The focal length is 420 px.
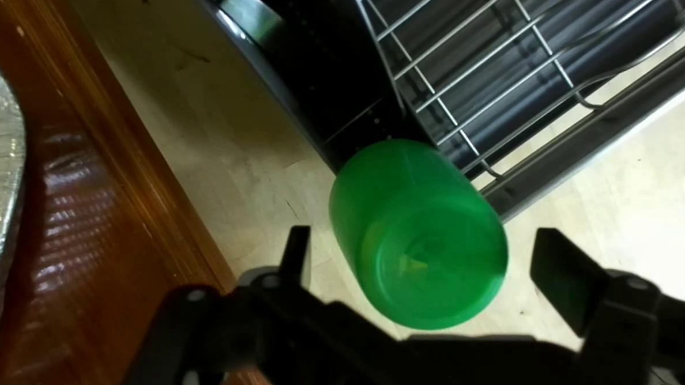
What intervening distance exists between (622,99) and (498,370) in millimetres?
292

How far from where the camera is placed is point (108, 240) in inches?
9.46

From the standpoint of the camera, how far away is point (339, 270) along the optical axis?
41.5cm

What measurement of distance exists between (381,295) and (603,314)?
7.7 cm

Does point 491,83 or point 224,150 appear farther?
point 224,150

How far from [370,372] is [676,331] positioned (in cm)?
9.0

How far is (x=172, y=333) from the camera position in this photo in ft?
0.306

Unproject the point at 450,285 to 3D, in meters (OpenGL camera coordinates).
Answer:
(0.039, -0.034, -0.155)

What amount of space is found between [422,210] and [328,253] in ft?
0.881

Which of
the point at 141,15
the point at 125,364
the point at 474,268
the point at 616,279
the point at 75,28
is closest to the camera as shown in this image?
the point at 616,279

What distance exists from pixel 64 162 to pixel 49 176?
1.2 centimetres

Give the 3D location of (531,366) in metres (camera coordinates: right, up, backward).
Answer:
(0.039, -0.036, -0.087)

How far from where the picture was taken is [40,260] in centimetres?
24.3

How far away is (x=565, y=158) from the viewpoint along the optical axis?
29.1cm

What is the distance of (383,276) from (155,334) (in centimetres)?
8.4

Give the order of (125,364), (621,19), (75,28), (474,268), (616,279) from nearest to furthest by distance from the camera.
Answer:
1. (616,279)
2. (474,268)
3. (75,28)
4. (125,364)
5. (621,19)

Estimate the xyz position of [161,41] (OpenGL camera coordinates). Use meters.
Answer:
(-0.157, 0.130, -0.366)

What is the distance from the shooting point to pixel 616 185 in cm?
39.5

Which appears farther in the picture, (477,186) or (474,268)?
(477,186)

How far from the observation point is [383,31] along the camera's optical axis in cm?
32.2

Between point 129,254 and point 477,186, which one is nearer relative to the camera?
point 129,254

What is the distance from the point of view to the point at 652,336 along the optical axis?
3.46 inches

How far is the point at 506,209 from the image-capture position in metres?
0.286
